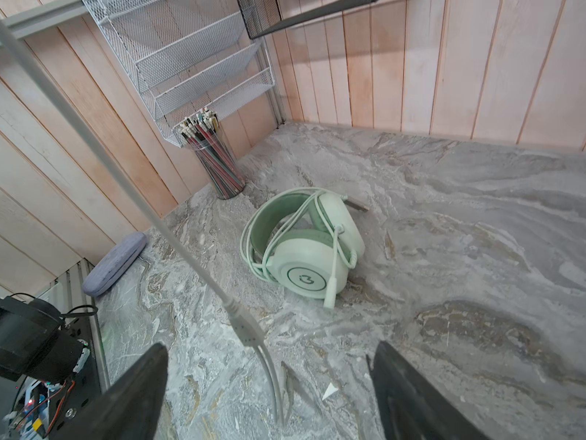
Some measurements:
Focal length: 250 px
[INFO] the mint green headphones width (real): 0.14 m
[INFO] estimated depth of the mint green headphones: 0.29 m
